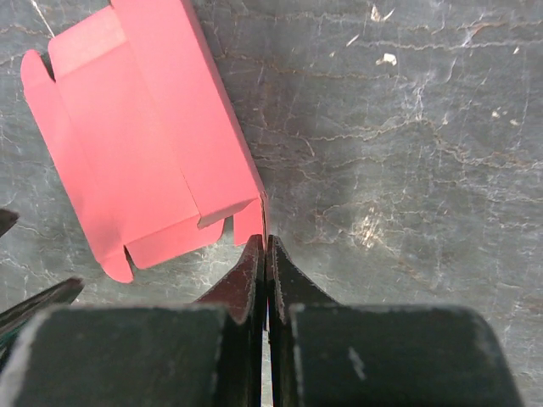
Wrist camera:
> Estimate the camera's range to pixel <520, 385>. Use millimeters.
It's about 195 millimeters away.
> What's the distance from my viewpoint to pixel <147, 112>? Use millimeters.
Approximately 205 millimeters.
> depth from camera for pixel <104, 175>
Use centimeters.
About 21.3 centimeters.
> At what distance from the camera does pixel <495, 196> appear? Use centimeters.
I'd estimate 18.3 centimeters.
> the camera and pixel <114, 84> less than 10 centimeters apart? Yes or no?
no
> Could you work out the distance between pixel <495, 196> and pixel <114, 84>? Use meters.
About 0.235 meters apart.
